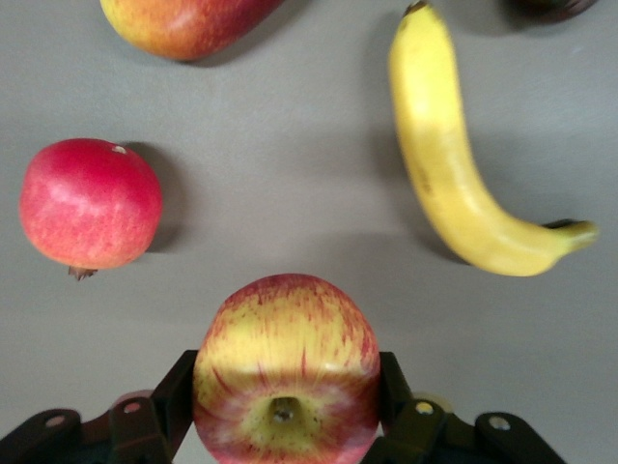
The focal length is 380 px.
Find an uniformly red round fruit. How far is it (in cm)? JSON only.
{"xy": [92, 203], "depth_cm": 19.8}
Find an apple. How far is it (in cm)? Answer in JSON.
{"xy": [286, 372], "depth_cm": 12.1}
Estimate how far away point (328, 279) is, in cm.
28.0
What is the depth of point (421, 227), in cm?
26.7
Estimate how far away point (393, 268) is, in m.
0.276
